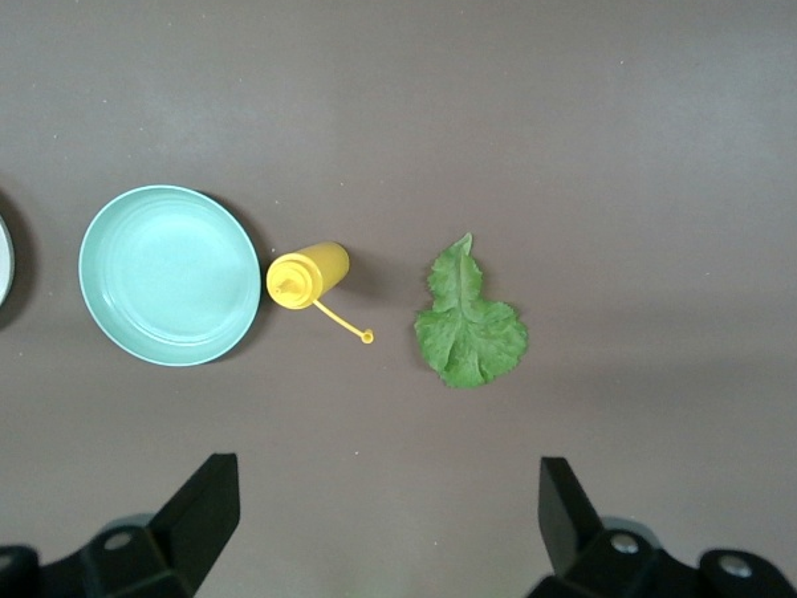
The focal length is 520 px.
Input: Would the green lettuce leaf remain out ahead of the end effector after it moves 30 cm forward? (Y/N)
Output: Y
Input: Would the yellow squeeze bottle remain out ahead of the end effector after it moves 20 cm forward? (Y/N)
Output: Y
Input: Should you shift left or right to be lined up with the green lettuce leaf? Reply in plain English.
Output: Relative to my fingers, the green lettuce leaf is on my right.
Input: Measure how far the yellow squeeze bottle sits above or below the gripper's centerline in the wrist view. Report lengths in cm. Reply in plain English.
Output: In the eye-in-hand camera, the up/down gap between the gripper's aim and the yellow squeeze bottle is 3.4 cm up.
